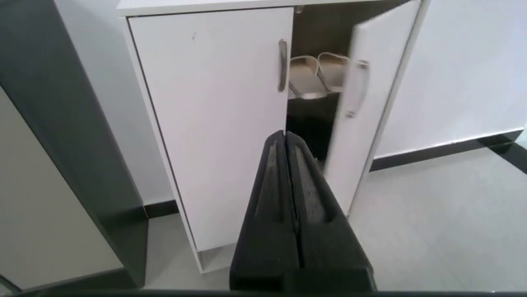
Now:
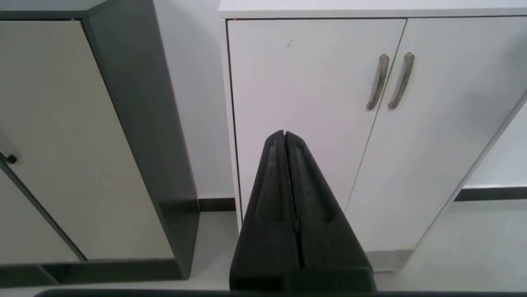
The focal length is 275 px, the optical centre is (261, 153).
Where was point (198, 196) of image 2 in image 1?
[143, 203]
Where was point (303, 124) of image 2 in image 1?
[223, 111]
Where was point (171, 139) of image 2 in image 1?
[102, 146]
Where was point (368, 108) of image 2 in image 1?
[279, 90]
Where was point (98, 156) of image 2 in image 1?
[14, 170]
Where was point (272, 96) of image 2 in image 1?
[188, 88]
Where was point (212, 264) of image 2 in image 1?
[168, 268]
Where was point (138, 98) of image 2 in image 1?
[53, 106]
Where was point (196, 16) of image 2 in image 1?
[108, 19]
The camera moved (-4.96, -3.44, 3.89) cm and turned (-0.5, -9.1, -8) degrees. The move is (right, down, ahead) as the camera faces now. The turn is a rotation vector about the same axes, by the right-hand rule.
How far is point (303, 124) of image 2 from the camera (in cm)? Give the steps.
In image 1: (223, 111)
Lens distortion: small
Corrected for the turn = (223, 111) rotated by (0.5, 9.1, 8) degrees = (273, 107)
Disparity in x = 273 - 303 = -30 px
Pixels from centre = 273 - 261 = 12 px
Depth = (focal length × move right - pixels from centre × move ahead) / disparity = (275 × (-4.96) - 12 × 3.89) / (-30) = (-1364 - 46.68) / (-30) = -1410.68 / (-30) = 47.0 cm
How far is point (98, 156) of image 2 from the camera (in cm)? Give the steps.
In image 1: (14, 170)
Lens distortion: small
Corrected for the turn = (14, 170) rotated by (0.5, 9.1, 8) degrees = (84, 138)
Disparity in y = 138 - 156 = -18 px
Pixels from centre = 138 - 153 = -15 px
Depth = (focal length × move down - pixels from centre × move ahead) / disparity = (275 × (-3.44) - (-15) × 3.89) / (-18) = (-946 - (-58.35)) / (-18) = -887.65 / (-18) = 49.3 cm
